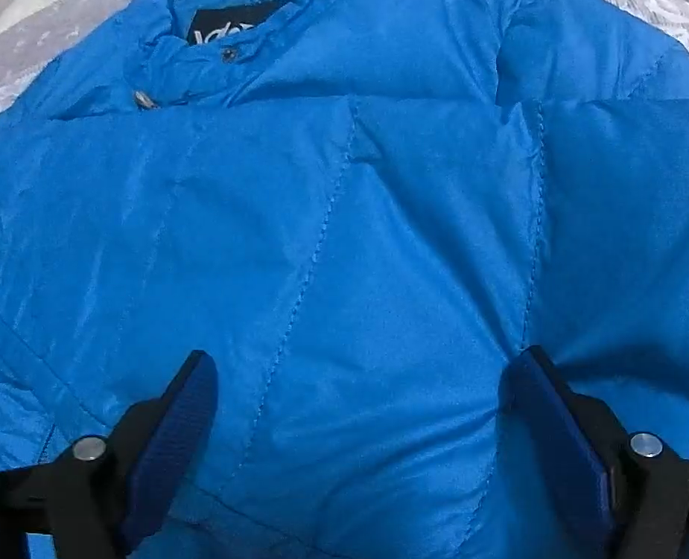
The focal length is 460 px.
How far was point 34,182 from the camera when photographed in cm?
20.5

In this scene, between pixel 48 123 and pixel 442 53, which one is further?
pixel 48 123

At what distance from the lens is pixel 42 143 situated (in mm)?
218

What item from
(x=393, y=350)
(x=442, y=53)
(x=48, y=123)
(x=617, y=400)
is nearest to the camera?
(x=617, y=400)

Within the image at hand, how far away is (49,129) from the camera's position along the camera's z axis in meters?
0.224

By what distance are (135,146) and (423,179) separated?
0.129m

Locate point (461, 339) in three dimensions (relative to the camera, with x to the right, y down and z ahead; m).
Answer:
(0.030, 0.016, 0.115)

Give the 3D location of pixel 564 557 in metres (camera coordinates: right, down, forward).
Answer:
(0.050, 0.068, 0.085)

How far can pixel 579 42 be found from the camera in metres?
0.131

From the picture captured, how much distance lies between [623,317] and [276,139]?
0.123 meters

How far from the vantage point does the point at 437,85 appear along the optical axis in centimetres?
15.2

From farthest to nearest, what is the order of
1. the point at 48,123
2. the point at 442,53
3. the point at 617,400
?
1. the point at 48,123
2. the point at 442,53
3. the point at 617,400

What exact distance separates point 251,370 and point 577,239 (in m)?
0.095

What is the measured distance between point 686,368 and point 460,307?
61mm

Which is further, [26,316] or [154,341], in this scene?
[26,316]

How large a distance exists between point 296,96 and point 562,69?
4.09 inches

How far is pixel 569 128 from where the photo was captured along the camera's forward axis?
0.383 feet

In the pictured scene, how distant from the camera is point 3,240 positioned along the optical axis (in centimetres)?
19.8

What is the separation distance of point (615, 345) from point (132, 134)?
0.664 ft

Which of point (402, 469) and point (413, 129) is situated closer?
point (402, 469)

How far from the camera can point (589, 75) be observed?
12.6cm

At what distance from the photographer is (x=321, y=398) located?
117 mm

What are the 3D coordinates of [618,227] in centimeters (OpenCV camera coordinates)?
(6.9, -1.2, 10.0)
